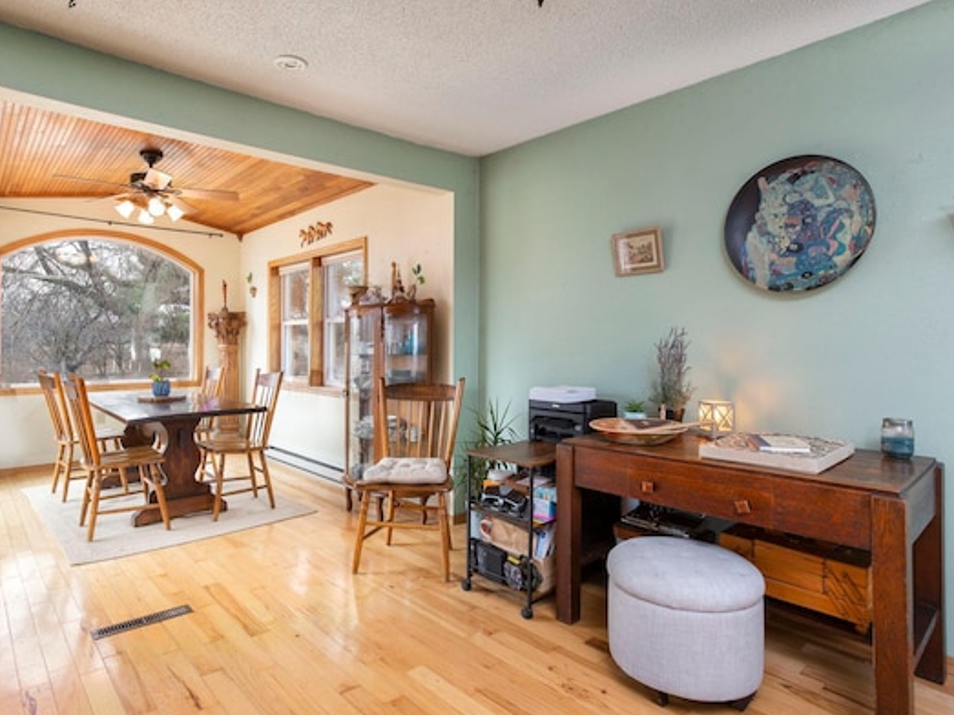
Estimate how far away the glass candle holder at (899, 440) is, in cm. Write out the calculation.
Edges: (898, 417), (898, 458)
True size: about 14.8 cm
Size in the image = 458 - 417 = 41 px
Focal length: about 570 px
Depth = focal length * true size / size in the image = 570 * 14.8 / 41 = 205.8 cm
